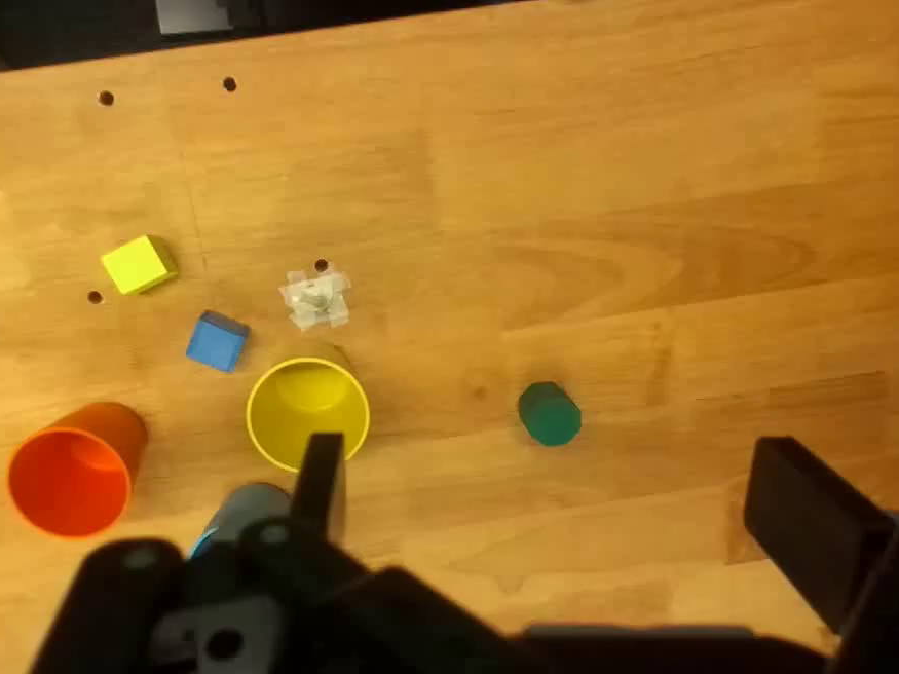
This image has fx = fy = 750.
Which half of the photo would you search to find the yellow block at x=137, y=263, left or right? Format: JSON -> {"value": "left"}
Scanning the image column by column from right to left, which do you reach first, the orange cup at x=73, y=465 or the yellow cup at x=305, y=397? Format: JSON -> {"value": "the yellow cup"}
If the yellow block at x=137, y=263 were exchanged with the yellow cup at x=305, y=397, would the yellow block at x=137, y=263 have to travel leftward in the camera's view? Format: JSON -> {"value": "no"}
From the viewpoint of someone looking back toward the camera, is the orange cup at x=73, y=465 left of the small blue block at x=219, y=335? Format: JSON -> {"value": "no"}
